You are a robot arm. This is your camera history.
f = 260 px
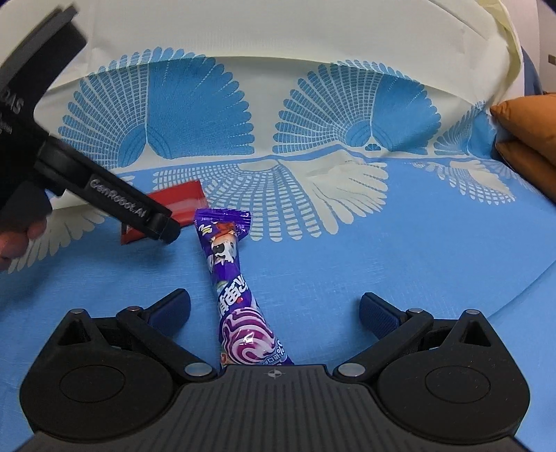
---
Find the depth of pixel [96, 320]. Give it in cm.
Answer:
7.8 cm
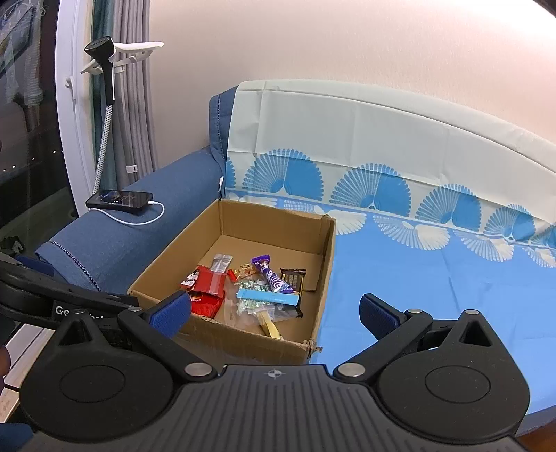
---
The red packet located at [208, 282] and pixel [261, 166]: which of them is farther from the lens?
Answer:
pixel [261, 166]
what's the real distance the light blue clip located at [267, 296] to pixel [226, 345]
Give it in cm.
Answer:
14.1 cm
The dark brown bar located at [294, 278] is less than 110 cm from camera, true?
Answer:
yep
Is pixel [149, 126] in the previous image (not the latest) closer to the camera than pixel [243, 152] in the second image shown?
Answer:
yep
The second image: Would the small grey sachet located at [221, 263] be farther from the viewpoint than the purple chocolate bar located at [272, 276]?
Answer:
yep
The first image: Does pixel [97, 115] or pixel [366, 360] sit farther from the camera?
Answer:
pixel [97, 115]
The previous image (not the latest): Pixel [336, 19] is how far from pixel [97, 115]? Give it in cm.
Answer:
34.4 cm
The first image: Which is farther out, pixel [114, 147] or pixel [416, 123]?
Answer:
pixel [416, 123]
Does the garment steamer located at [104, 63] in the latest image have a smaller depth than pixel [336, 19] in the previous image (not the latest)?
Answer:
nope
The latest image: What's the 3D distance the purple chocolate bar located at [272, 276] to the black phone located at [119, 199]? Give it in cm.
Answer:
38.1 cm
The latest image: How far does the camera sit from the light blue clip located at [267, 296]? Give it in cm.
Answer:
45.1 cm
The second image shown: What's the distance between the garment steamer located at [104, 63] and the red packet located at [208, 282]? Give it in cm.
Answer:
82.3 cm
